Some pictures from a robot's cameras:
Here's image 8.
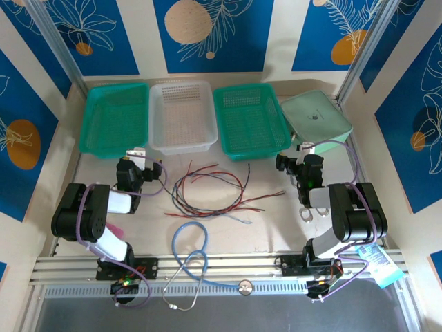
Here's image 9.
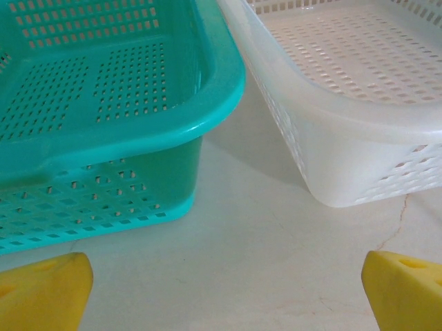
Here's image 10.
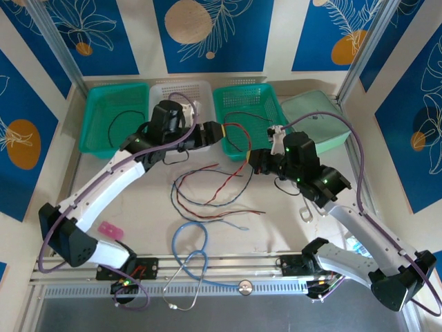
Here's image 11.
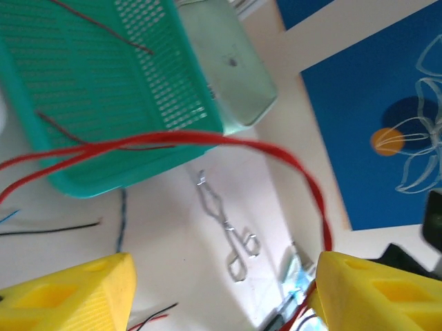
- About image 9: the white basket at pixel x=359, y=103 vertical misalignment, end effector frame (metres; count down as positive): -0.055
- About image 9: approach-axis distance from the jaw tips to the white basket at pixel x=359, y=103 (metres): 0.006
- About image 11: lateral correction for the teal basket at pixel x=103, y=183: left
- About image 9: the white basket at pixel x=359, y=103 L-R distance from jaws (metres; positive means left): -0.037
